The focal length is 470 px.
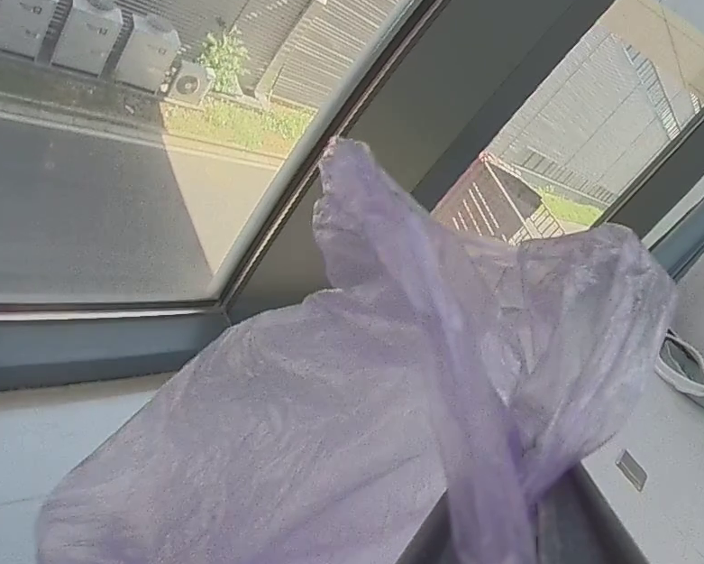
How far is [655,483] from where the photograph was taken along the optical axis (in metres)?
1.204

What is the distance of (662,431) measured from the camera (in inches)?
58.55

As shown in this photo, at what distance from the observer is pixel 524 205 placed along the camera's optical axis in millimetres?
1149

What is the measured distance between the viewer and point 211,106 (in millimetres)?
534

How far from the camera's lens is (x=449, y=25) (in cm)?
47.5

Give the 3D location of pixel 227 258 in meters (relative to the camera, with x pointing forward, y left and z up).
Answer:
(0.749, 0.193, 0.033)

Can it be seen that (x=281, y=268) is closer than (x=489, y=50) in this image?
No

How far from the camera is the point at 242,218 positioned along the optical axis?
70.5 centimetres

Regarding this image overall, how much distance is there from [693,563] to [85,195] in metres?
1.595

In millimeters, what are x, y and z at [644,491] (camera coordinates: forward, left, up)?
(1143, -792, -646)

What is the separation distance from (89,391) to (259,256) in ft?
0.988

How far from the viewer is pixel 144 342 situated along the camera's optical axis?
682mm

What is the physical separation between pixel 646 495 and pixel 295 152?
130.6cm

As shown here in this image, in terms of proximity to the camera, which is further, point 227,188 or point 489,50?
point 227,188

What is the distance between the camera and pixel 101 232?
1.991 feet

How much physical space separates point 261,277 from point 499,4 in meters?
0.493

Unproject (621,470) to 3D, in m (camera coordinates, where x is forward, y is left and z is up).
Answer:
(1.163, -0.726, -0.572)

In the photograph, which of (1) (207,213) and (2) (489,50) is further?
(1) (207,213)

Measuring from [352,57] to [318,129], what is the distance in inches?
4.18

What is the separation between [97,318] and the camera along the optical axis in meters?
0.660

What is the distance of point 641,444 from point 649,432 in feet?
0.441
